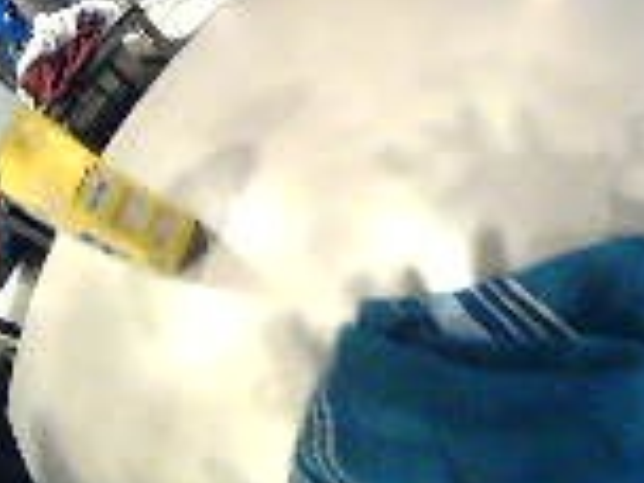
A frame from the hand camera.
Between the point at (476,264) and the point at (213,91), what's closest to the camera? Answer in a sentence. In the comparison between the point at (476,264) and the point at (213,91), the closer to the camera is the point at (476,264).
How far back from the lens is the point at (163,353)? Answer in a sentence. The distance from the camera to the point at (163,353) comes out to 8.4 inches.
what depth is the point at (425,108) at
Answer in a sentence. The point at (425,108) appears at a camera distance of 7.7 inches.
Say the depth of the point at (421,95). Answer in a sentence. From the viewpoint of this photo, the point at (421,95) is 7.9 inches away.
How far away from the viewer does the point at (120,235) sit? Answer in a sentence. The z-distance from the camera to the point at (120,235) is 7.3 inches.
